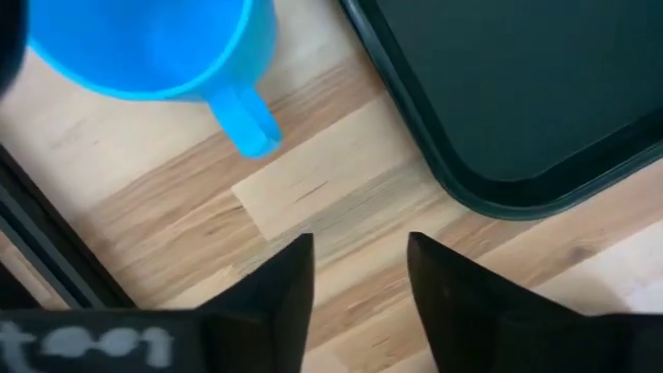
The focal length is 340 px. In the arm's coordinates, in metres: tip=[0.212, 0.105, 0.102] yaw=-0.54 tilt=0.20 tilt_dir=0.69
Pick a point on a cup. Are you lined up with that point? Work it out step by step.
Cup: at (143, 50)
Spot straight below the gripper: (337, 192)
Error right in the image ≈ -0.113 m
Error up in the image ≈ 0.086 m
Image right, in the arm's axes = (cos(yaw), sin(yaw)) = (cos(-0.54), sin(-0.54)) = (0.858, -0.514)
Image up, in the arm's axes = (-sin(yaw), cos(yaw)) = (0.514, 0.858)
Move = error right × image right + error up × image up = -0.113 × (0.858, -0.514) + 0.086 × (0.514, 0.858) = (-0.053, 0.132) m
New position = tip + move = (0.212, 0.105) + (-0.053, 0.132) = (0.159, 0.237) m
Length of the move = √((-0.053)² + 0.132²) = 0.142 m
Lined up (within 0.02 m)? 0.142 ≥ 0.02, so no
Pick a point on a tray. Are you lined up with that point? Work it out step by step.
Tray: at (523, 78)
Spot straight below the gripper: (337, 192)
Error right in the image ≈ 0.117 m
Error up in the image ≈ 0.073 m
Image right, in the arm's axes = (cos(yaw), sin(yaw)) = (cos(-0.54), sin(-0.54)) = (0.858, -0.514)
Image up, in the arm's axes = (-sin(yaw), cos(yaw)) = (0.514, 0.858)
Move = error right × image right + error up × image up = 0.117 × (0.858, -0.514) + 0.073 × (0.514, 0.858) = (0.138, 0.002) m
New position = tip + move = (0.212, 0.105) + (0.138, 0.002) = (0.350, 0.107) m
Length of the move = √(0.138² + 0.002²) = 0.138 m
Lined up (within 0.02 m)? 0.138 ≥ 0.02, so no
